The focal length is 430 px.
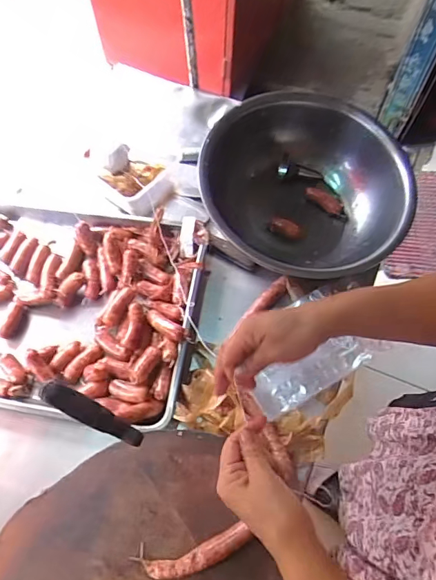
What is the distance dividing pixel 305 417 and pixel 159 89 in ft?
2.61

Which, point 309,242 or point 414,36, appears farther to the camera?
point 414,36

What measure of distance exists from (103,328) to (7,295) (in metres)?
0.20

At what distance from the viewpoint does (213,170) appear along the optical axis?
0.84 metres

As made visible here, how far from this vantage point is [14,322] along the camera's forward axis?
783 mm

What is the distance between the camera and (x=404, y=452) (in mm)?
556

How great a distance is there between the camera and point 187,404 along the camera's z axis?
70.5 centimetres

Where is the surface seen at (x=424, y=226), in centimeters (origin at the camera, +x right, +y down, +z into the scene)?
(77.0, -23.5, 160.1)

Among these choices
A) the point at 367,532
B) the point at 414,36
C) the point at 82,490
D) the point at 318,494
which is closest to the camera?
the point at 367,532

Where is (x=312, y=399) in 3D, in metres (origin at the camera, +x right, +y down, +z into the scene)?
(0.157, 0.182, 0.708)

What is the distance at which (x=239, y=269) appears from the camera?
821mm

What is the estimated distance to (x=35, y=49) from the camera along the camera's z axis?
0.69 m

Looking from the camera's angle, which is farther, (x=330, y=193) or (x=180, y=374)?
(x=330, y=193)

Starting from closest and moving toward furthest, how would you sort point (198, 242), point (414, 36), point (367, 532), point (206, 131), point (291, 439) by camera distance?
1. point (367, 532)
2. point (291, 439)
3. point (198, 242)
4. point (206, 131)
5. point (414, 36)

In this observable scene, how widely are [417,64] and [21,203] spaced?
1388 millimetres

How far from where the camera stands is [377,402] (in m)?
1.44

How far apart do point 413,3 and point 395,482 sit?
252.1 centimetres

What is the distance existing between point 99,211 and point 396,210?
2.267 feet

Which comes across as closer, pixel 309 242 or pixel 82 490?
pixel 82 490

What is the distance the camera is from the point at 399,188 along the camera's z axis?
794mm

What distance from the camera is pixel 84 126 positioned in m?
0.87

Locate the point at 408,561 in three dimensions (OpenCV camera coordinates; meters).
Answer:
(0.192, 0.274, 0.433)
